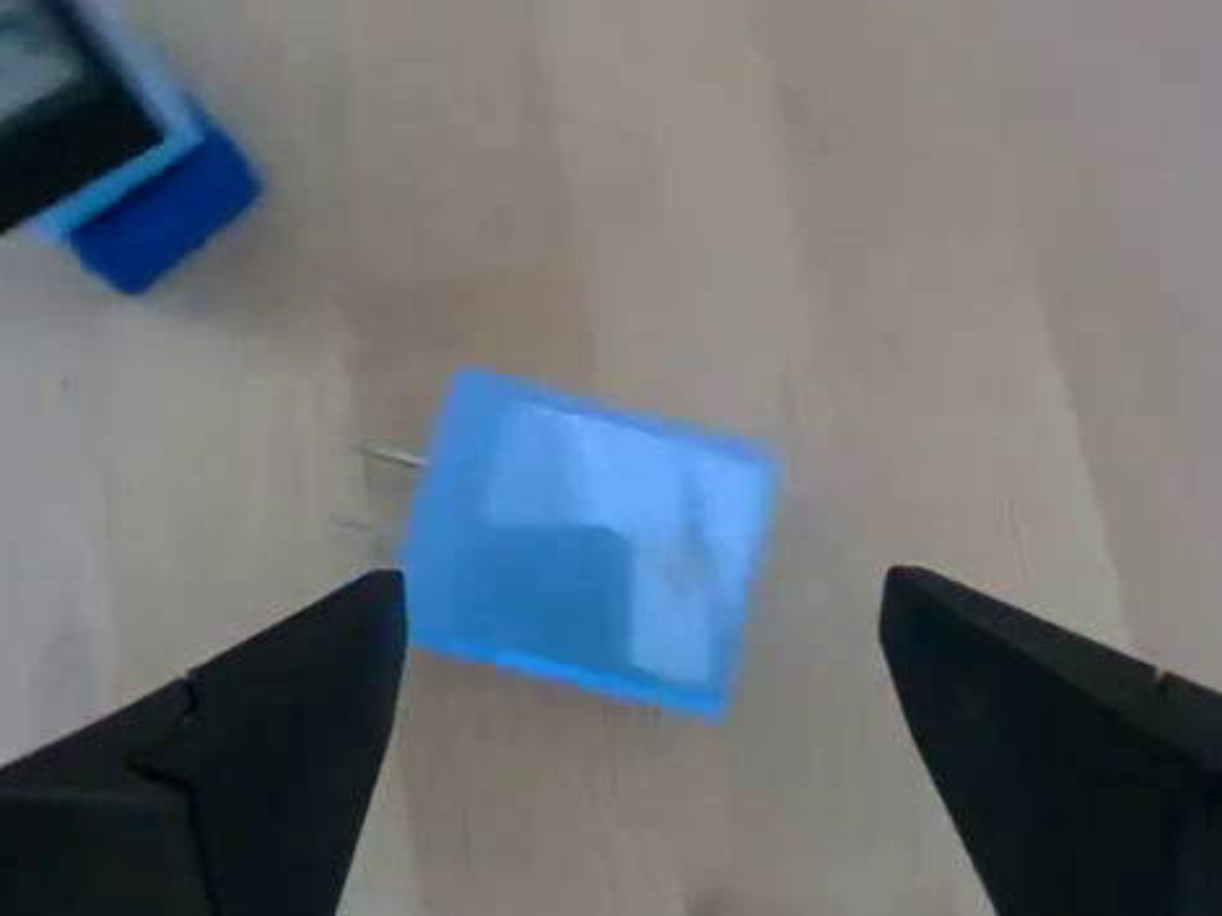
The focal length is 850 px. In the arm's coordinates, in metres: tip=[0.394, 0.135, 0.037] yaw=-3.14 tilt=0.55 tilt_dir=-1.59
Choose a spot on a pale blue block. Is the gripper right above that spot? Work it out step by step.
Pale blue block: at (582, 554)
Going straight down, the gripper lands at: (644, 615)
Error right in the image ≈ -0.010 m
Error up in the image ≈ 0.010 m
Image right, in the arm's axes = (cos(yaw), sin(yaw)) = (cos(-3.14), sin(-3.14)) = (-1.000, -0.002)
Image up, in the arm's axes = (-sin(yaw), cos(yaw)) = (0.002, -1.000)
Move = error right × image right + error up × image up = -0.010 × (-1.000, -0.002) + 0.010 × (0.002, -1.000) = (0.010, -0.010) m
Target = tip + move = (0.394, 0.135) + (0.010, -0.010) = (0.404, 0.125) m
Distance to move = √(0.010² + (-0.010)²) = 0.014 m
Lined up (within 0.02 m)? 0.014 < 0.02, so yes
